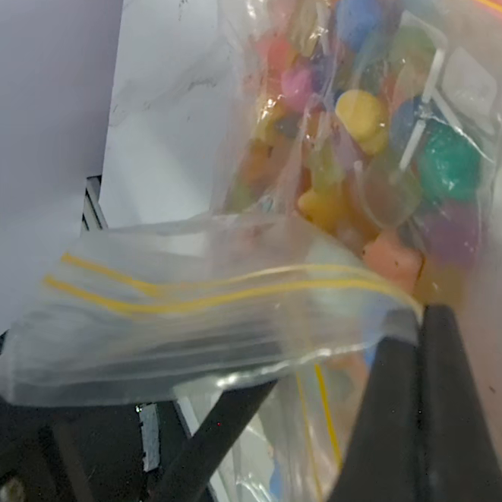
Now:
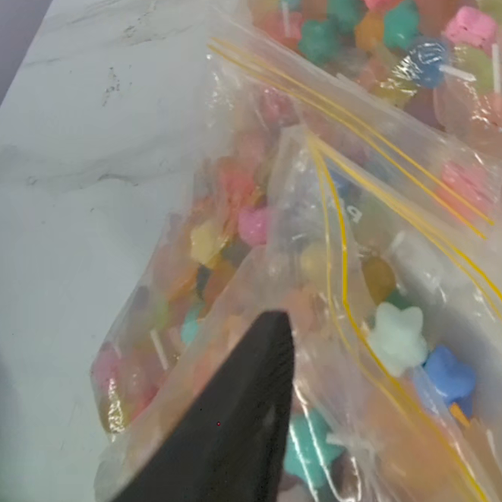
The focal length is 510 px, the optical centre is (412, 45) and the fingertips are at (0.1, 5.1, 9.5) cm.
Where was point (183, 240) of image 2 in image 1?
[243, 120]
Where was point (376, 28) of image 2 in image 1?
out of view
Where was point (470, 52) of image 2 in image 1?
out of view
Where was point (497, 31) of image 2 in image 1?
out of view
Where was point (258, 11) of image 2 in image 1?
out of view
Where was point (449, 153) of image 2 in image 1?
out of view
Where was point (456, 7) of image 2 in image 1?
out of view
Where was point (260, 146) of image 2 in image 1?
[289, 6]
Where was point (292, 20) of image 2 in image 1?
out of view
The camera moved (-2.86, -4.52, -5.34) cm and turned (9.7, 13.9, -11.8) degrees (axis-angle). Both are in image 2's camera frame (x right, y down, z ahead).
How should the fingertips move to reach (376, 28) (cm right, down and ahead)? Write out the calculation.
In image 1: out of view, so can't triangulate
Depth ≈ 24.6 cm
Right of the camera = (x - centre x) * depth / focal length = (376 - 412) * 24.6 / 510 = -1.7 cm
Down from the camera = (y - centre y) * depth / focal length = (28 - 45) * 24.6 / 510 = -0.8 cm
Offset = (right, down, depth) - fingertips = (-1.7, -0.8, 24.6) - (0.1, 5.1, 9.5) = (-1.8, -5.9, 15.1) cm
Would the fingertips close on that exact spot? no
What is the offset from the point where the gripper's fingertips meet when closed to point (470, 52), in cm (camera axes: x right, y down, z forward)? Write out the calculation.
In image 1: out of view, so can't triangulate
Depth ≈ 22.2 cm
Right of the camera = (x - centre x) * depth / focal length = (470 - 412) * 22.2 / 510 = 2.5 cm
Down from the camera = (y - centre y) * depth / focal length = (52 - 45) * 22.2 / 510 = 0.3 cm
Offset = (right, down, depth) - fingertips = (2.5, 0.3, 22.2) - (0.1, 5.1, 9.5) = (2.4, -4.8, 12.7) cm
Would the fingertips close on that exact spot? no
